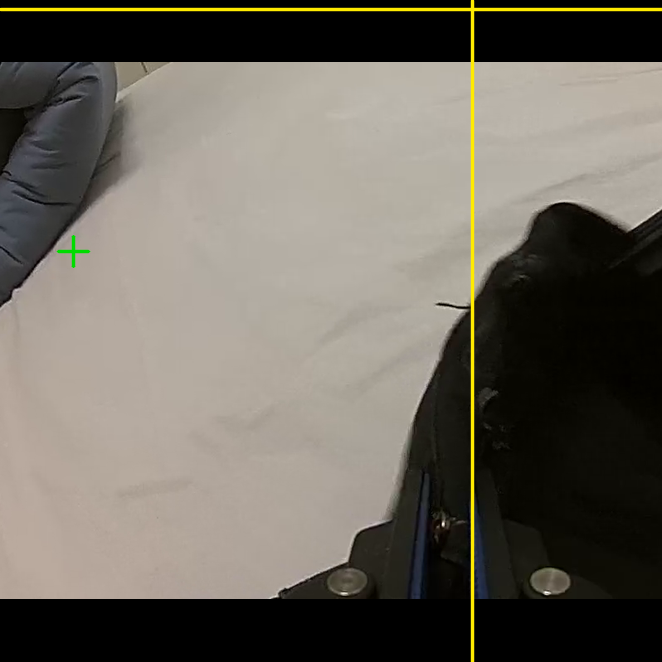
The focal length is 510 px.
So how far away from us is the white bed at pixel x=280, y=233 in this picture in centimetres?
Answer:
~41.1 centimeters
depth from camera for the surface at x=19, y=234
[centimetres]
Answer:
~54.3 centimeters
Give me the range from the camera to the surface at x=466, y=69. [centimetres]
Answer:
~51.1 centimeters
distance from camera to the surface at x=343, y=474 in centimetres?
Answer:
~25.8 centimeters
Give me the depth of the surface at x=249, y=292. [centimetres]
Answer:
~37.7 centimeters
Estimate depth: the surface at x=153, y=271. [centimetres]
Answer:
~45.0 centimeters
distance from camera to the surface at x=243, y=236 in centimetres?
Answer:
~42.8 centimeters
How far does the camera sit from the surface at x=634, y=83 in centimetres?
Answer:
~39.5 centimeters
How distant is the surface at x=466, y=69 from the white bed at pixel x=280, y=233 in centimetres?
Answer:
~30.4 centimeters
